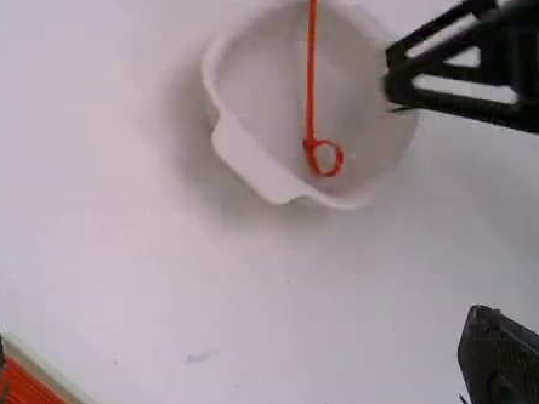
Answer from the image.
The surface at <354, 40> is 1.3 inches above the table.
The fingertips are 5.8 inches off the table.
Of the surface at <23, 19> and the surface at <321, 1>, the surface at <321, 1> is higher.
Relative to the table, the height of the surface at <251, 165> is 1.6 inches.
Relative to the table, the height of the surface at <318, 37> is 0.7 inches.
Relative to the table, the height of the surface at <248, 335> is 0.0 inches.
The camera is 9.2 inches above the table.
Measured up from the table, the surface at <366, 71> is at 1.0 inches.
